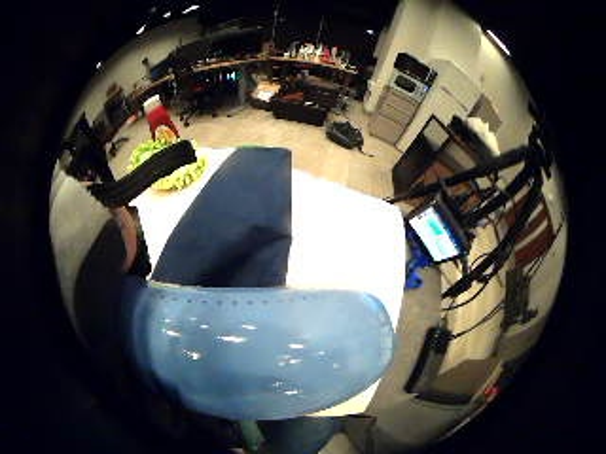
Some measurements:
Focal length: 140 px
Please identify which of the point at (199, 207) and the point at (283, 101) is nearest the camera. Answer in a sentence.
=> The point at (199, 207) is closest.
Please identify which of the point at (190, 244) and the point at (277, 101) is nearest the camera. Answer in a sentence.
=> The point at (190, 244) is closest.
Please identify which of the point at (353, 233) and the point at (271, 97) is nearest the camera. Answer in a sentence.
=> The point at (353, 233) is closest.
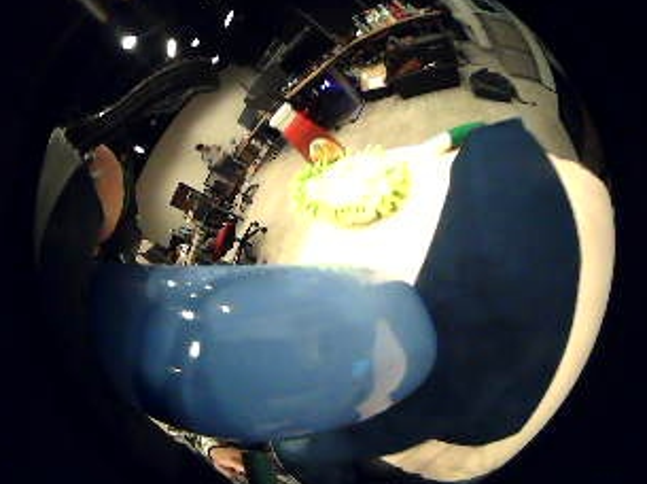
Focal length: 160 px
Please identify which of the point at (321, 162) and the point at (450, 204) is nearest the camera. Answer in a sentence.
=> The point at (450, 204) is closest.
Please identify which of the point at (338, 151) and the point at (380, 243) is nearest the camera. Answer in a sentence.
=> The point at (380, 243) is closest.
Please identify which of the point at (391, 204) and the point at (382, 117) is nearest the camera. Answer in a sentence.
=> The point at (391, 204) is closest.
